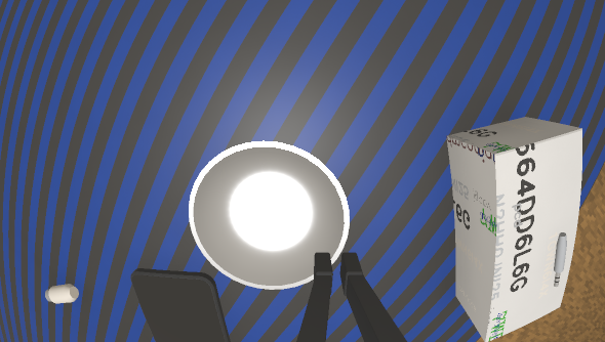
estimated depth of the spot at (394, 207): 19 centimeters
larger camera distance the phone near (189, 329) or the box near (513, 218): the phone
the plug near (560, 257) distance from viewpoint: 13 centimeters
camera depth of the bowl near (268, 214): 19 centimeters
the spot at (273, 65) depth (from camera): 17 centimeters
